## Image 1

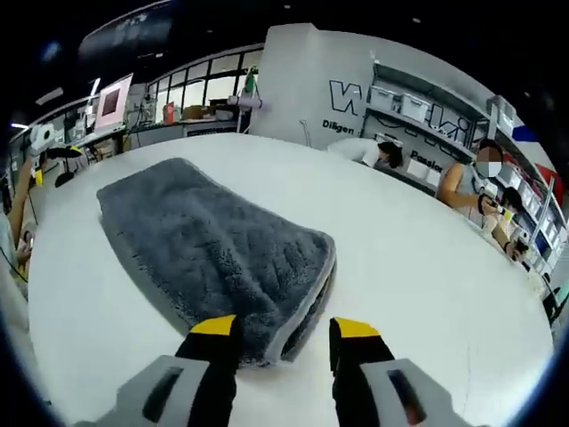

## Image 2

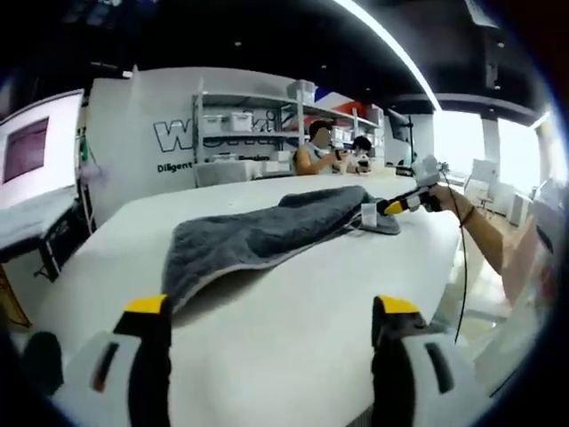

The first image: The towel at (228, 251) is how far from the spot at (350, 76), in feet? Approx. 9.2 ft
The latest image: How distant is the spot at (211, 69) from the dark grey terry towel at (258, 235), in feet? Approx. 10.6 ft
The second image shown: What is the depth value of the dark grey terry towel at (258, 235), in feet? Approx. 0.9 ft
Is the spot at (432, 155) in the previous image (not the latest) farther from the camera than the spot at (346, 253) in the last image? Yes
